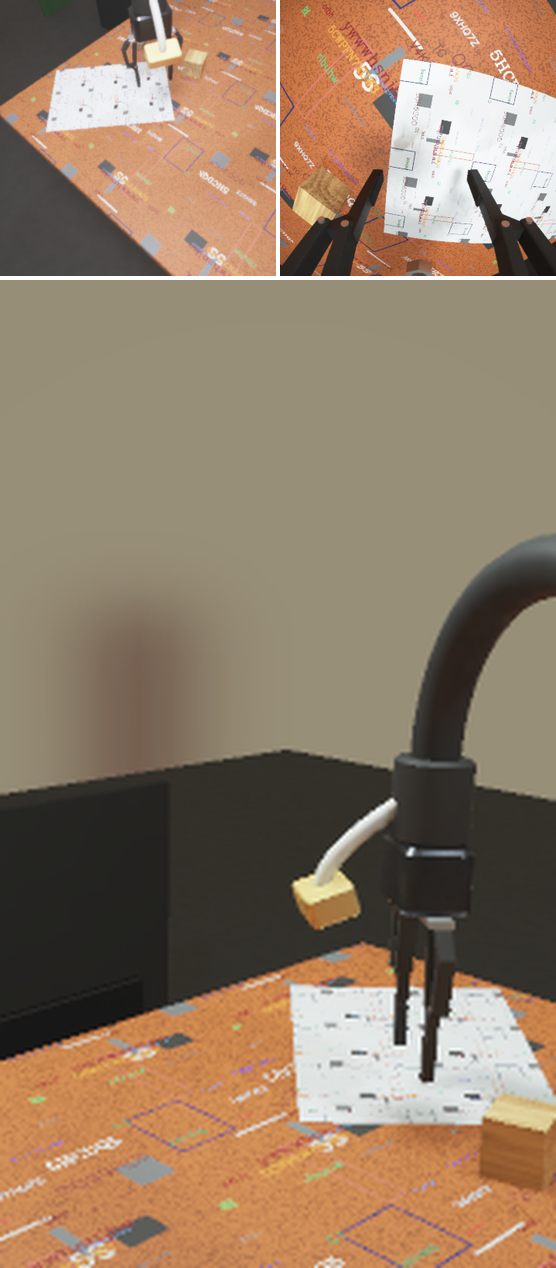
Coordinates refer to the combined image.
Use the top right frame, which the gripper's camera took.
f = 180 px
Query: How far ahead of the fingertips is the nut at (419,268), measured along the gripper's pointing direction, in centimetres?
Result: 1.2 centimetres
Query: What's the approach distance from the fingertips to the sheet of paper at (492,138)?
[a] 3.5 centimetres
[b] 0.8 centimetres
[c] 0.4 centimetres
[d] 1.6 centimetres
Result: a
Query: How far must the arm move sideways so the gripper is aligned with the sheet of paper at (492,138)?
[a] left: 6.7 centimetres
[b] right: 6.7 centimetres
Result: b
